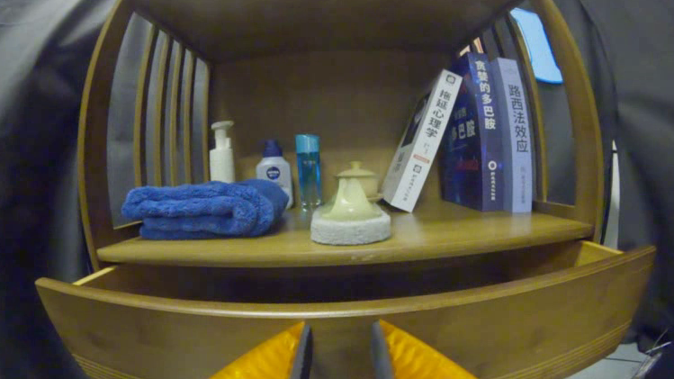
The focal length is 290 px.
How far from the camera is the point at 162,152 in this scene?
0.387m

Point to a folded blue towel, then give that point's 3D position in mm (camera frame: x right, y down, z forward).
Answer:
(205, 208), at (-133, 20, 277)

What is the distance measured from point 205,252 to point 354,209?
0.141m

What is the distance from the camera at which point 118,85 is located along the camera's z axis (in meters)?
0.557

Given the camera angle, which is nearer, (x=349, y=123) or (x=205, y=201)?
(x=205, y=201)

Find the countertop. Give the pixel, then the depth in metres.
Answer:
(462, 230), 0.274 metres

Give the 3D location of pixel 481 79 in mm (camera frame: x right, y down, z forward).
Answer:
(210, -191, 369)

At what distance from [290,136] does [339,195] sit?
0.354 m

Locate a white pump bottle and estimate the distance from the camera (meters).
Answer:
[222,153], 0.502 meters

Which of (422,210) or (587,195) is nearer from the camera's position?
(587,195)

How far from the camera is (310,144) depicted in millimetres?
494

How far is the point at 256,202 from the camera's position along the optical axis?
0.962ft

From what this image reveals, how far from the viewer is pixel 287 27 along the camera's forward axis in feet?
1.490

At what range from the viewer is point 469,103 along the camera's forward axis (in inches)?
15.54

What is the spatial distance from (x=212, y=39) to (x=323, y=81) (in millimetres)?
253

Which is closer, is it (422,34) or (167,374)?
(167,374)

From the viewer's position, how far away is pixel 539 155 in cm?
33.3

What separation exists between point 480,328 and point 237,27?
573 mm

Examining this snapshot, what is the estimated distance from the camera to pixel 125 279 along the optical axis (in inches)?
9.36

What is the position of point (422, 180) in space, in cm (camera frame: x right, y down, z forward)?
(12.2, -1.6, 41.1)
